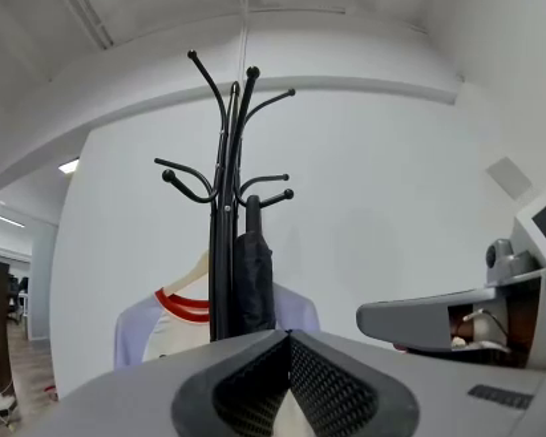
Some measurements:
Query: Pick the farther one: the rack at (225,218) or point (181,84).
Result: point (181,84)
Query: How much more distant than the umbrella at (253,279) is point (153,157)? No need to be exact. Say it as you would aloud.
Result: five hundred seventy-three millimetres
Query: Tell me the distance between the camera and point (108,198). No need to be exact. Say it as you would aloud.
Result: eight hundred forty-six millimetres
Query: Point (419,276) or point (456,178), farther from camera?
Result: point (456,178)
Query: Pick the nearer of point (385,218) and point (211,148).
Result: point (385,218)
Query: How much is the distance from the umbrella at (253,279) to the rack at (225,218)? No need to be exact. Say it as you would aloud.
Result: one hundred twenty-nine millimetres
